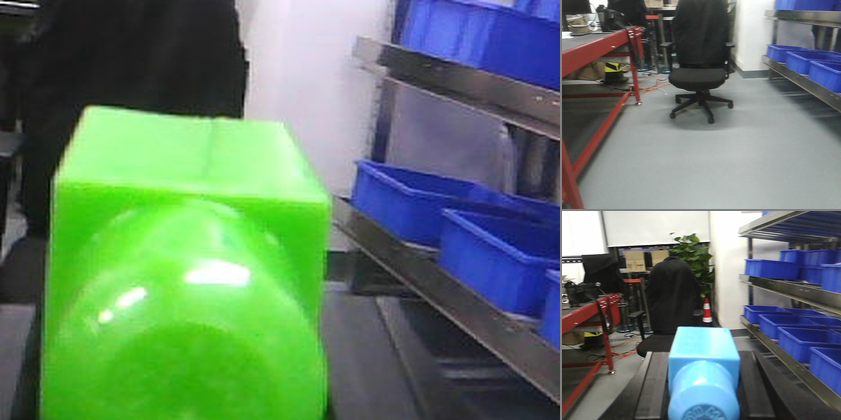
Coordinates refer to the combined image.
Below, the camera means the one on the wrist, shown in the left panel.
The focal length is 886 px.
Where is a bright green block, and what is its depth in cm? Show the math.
Location: (182, 257)
Endpoints: (42, 341), (324, 354)
Size in the image = sqrt((324 - 42)^2 + (354 - 341)^2) = 282 px
Real size: about 2.7 cm
Depth = focal length * real size / size in the image = 886 * 2.7 / 282 = 8.5 cm
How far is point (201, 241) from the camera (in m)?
0.087
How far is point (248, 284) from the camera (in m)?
0.083
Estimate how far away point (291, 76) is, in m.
2.865
